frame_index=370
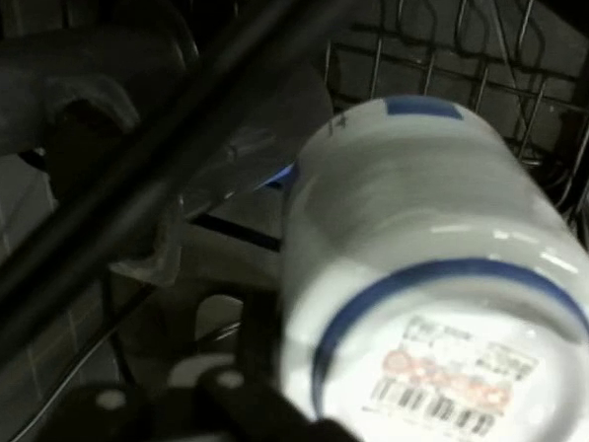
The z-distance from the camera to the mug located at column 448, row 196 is 5.6 in.
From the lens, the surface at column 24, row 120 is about 13.6 in away.
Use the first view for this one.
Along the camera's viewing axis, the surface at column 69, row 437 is 4.0 in out.
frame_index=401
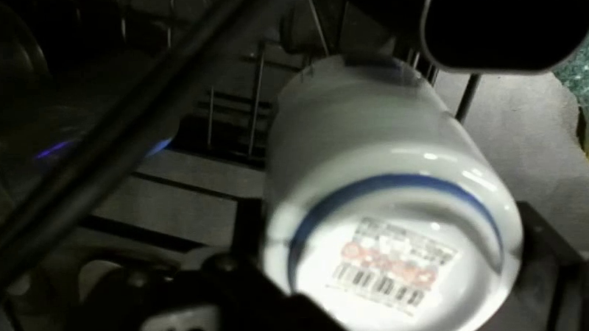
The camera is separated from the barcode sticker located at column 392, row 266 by 5.6 in.
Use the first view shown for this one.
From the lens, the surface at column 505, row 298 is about 5.2 in away.
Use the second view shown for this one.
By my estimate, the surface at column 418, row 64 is 11.5 in from the camera.
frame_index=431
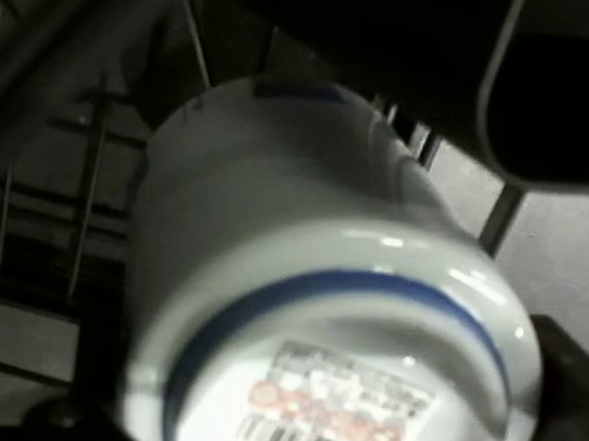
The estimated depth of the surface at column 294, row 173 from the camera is 5.9 in.
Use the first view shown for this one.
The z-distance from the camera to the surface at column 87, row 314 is 24.2 in.
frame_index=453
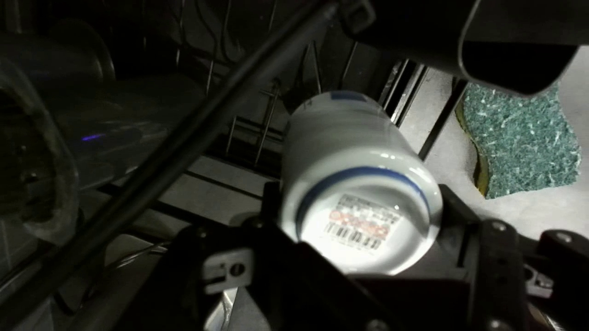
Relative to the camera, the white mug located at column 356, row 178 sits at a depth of 5.2 in.
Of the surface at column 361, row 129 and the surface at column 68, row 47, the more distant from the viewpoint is the surface at column 68, row 47.
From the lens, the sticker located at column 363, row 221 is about 5.6 in away.
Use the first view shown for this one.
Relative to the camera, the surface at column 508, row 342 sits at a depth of 5.4 in.
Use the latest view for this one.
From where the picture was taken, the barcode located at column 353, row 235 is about 5.7 in away.
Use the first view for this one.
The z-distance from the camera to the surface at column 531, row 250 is 5.3 in.
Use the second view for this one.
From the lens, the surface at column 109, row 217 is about 17.6 in away.
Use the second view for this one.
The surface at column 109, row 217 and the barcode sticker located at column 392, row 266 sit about 14.0 in from each other.
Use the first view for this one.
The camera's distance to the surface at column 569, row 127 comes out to 14.4 in.
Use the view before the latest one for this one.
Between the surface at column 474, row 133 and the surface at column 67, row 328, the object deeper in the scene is the surface at column 67, row 328.
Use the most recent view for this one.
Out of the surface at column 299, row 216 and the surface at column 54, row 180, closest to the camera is the surface at column 299, row 216.
